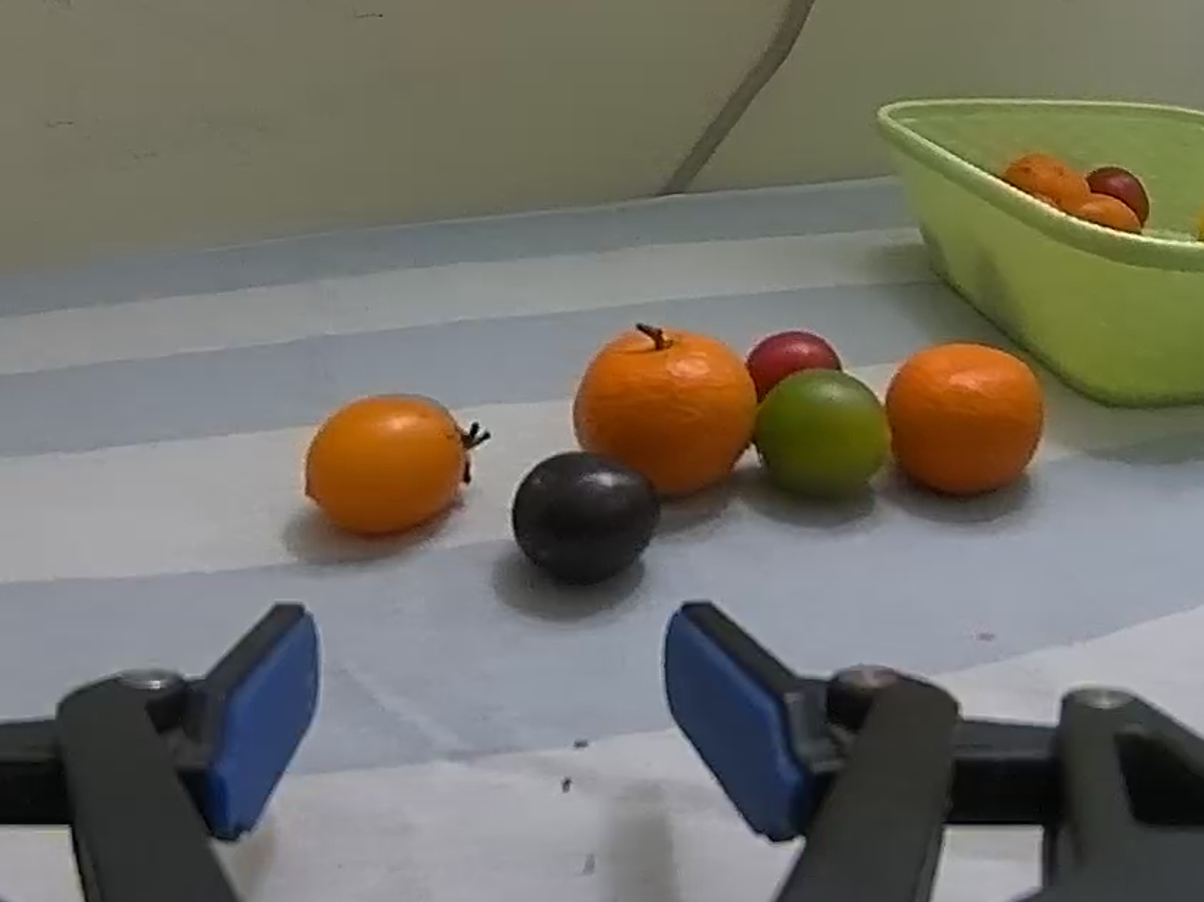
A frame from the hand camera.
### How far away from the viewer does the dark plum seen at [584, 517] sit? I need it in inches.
8.3in.

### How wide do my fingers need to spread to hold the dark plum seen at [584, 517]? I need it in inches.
1.1in.

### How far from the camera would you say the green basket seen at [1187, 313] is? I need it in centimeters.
24.2cm.

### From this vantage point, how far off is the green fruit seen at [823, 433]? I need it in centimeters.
23.1cm.

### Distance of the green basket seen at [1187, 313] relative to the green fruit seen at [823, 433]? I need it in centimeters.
11.4cm.

